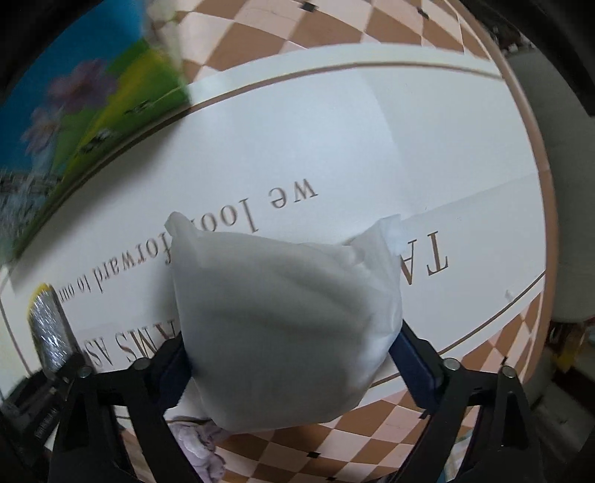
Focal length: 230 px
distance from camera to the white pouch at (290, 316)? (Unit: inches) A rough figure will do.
3 in
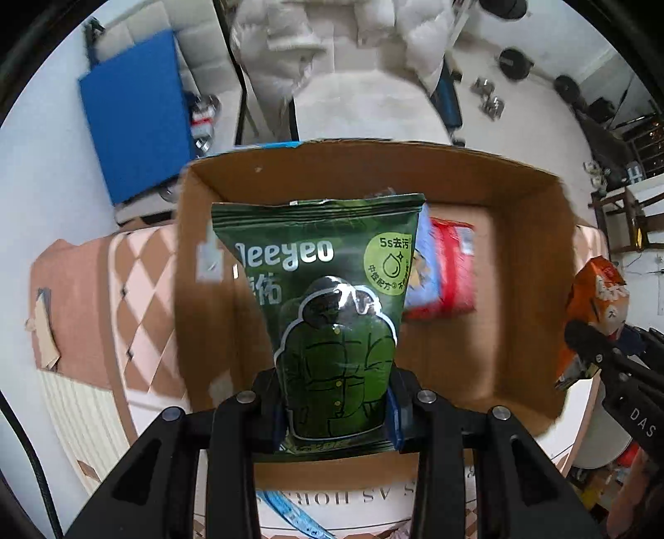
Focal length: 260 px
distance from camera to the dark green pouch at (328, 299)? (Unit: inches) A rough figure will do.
3 in
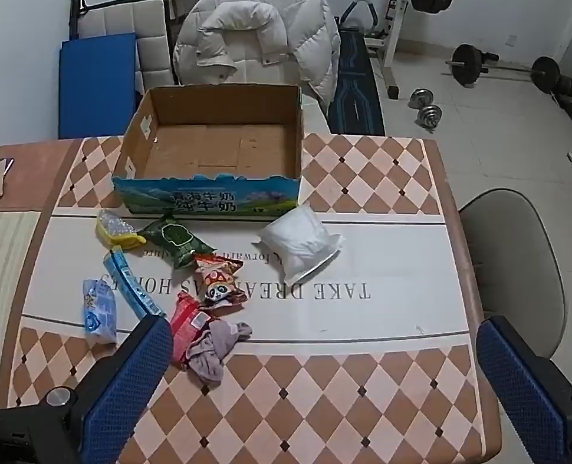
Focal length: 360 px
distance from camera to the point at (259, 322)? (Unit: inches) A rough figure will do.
22 in
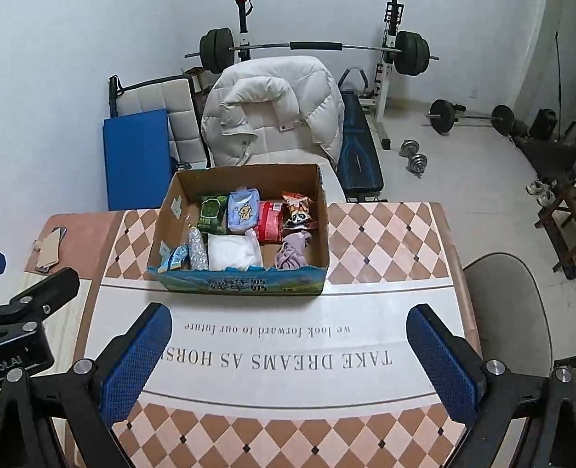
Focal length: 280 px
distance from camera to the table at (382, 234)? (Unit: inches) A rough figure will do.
25 in
